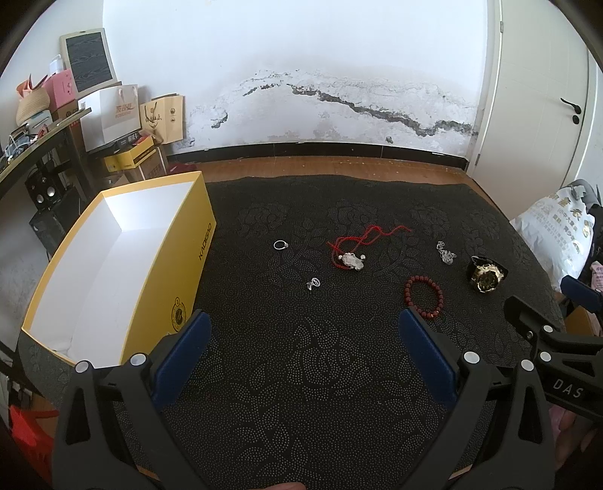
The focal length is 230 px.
Operator: Let me know the depth of the point at column 303, row 410.
Robot: 0.192 m
Operator: Camera distance of the point at column 337, row 58?
Robot: 1.101 m
Operator: Please compare the point at column 126, row 172 and the point at column 156, row 244 and say which is nearer to the camera.
Robot: the point at column 156, row 244
Operator: Guess how far the point at column 241, row 136 is from the lens.
Robot: 1.483 m
Operator: Which of these is closer to the viewer: the point at column 377, row 129 or the point at column 375, row 88?
Robot: the point at column 375, row 88
